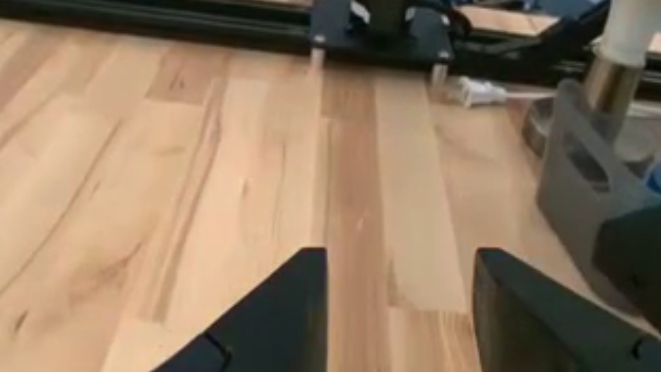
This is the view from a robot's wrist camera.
closer to camera (the spot at pixel <30, 235> vs the spot at pixel <412, 180>): spot at pixel <30, 235>
depth gap the spot at pixel <286, 218> vs the spot at pixel <68, 299> (inches): 2.9
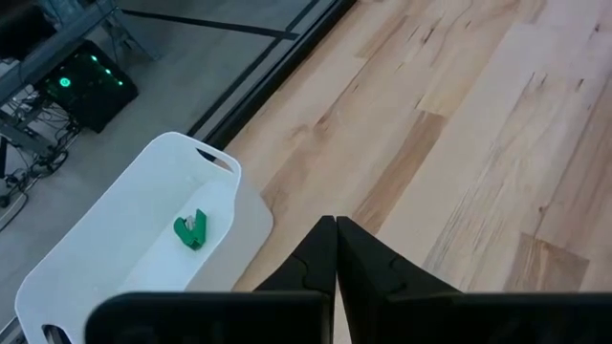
closer to camera (the spot at pixel <167, 97> vs the spot at pixel <333, 258>): spot at pixel <333, 258>
depth gap the spot at pixel <64, 25> vs the spot at pixel <488, 153> (inches): 82.1
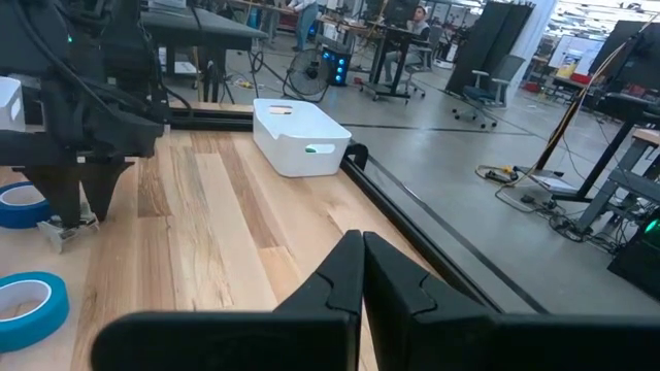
closer to camera (the spot at pixel <363, 56> vs the spot at pixel <600, 247>): spot at pixel <600, 247>
depth gap the spot at pixel <492, 57> vs the spot at pixel <639, 259> (inches): 113.4
